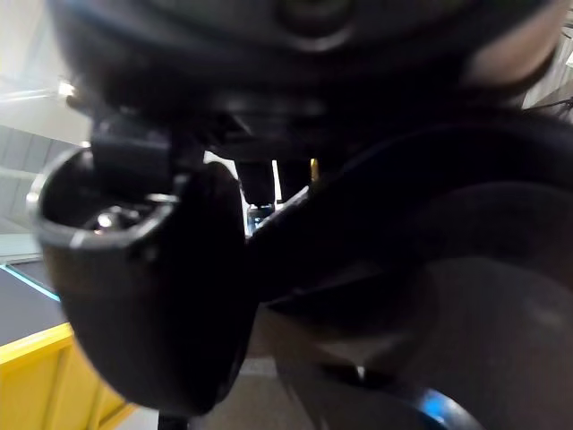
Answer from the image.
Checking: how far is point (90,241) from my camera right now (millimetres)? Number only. 44
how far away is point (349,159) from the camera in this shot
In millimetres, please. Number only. 61
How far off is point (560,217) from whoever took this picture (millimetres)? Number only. 56
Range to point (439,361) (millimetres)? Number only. 60
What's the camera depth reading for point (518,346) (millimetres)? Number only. 60
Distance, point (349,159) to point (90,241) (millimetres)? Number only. 52
